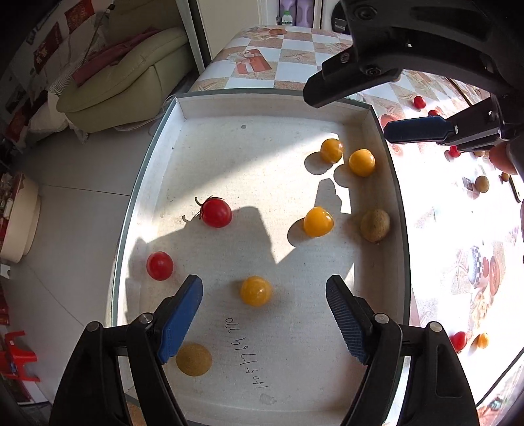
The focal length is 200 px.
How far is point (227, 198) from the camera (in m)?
0.163
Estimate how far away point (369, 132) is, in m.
0.167
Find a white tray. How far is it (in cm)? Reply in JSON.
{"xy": [244, 147], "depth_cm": 18.0}
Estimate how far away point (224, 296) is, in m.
0.138
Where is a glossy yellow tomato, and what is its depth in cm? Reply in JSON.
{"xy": [319, 222], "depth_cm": 13.7}
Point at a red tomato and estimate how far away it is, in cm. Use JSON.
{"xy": [159, 265], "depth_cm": 12.9}
